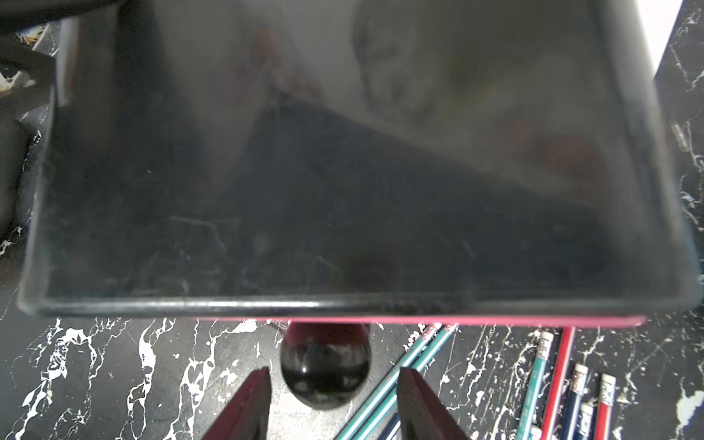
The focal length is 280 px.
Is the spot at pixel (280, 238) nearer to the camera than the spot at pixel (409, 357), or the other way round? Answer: The spot at pixel (280, 238)
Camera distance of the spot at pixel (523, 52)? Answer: Around 75 millimeters
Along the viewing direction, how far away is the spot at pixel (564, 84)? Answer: Around 72 millimeters
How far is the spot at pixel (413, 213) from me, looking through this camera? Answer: Around 67 millimeters
